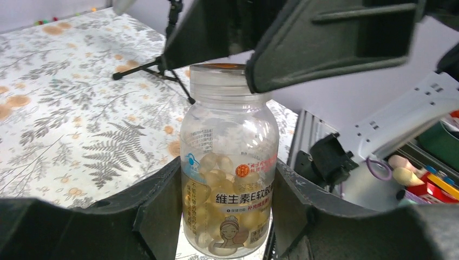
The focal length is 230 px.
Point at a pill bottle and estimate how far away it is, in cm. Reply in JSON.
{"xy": [230, 129], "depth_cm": 9.8}
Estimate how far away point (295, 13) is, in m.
0.08
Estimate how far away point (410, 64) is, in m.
0.61
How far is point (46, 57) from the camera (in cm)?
51.3
